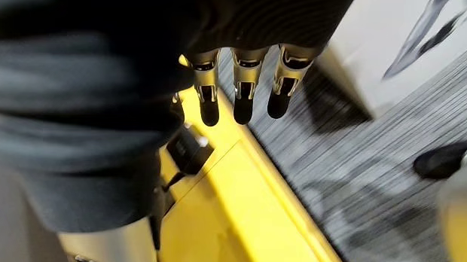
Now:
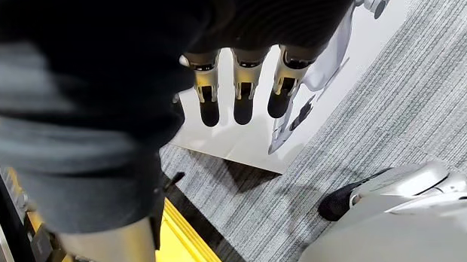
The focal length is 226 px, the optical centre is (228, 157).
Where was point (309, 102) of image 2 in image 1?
[452, 22]
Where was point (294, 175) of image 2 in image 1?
[391, 122]
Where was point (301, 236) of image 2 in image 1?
[380, 190]
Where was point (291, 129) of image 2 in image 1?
[419, 52]
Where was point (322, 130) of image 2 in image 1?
[445, 71]
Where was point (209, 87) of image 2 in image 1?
on the gripper
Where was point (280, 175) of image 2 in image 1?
[373, 120]
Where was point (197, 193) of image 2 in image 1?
[268, 128]
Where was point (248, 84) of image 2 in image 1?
on the gripper
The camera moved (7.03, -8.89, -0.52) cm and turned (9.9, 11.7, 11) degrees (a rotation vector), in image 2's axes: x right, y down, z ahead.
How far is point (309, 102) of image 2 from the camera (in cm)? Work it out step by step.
In image 1: (452, 22)
Lens distortion: too large to triangulate
Depth by eye ≈ 41.6 cm
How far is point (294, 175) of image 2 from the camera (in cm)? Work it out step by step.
In image 1: (391, 122)
Lens distortion: small
Without the rotation = (391, 122) rotated by (-9.9, -11.7, -11) degrees = (322, 140)
Shift in y = 140 - 175 = -35 px
Pixels from centre = 140 - 157 = -17 px
Depth = (focal length * move down - pixels from centre * move ahead) / shift = (226 * (-8.89) - (-17) * (-0.52)) / (-35) = (-2009.14 - 8.84) / (-35) = -2017.98 / (-35) = 57.7 cm
